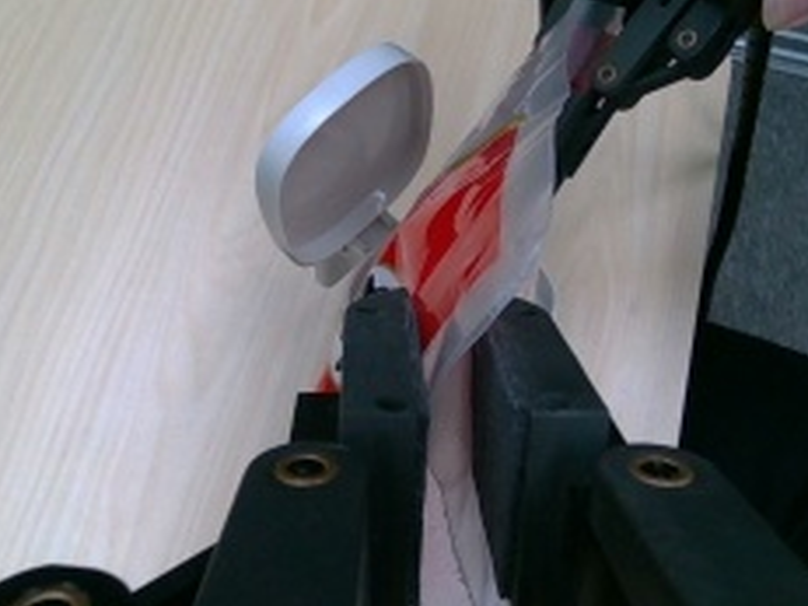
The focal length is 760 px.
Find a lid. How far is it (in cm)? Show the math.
Location: (344, 152)
Opposite edges: (269, 228), (428, 70)
Apparent span = √((428 - 269)² + (228 - 70)²) = 224 px
Actual span ≈ 7.5 cm
Depth = focal length × actual span / apparent span = 760 × 7.5 / 224 = 25.4 cm
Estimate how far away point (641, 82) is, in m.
0.241
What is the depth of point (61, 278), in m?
0.413
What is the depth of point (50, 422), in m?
0.386
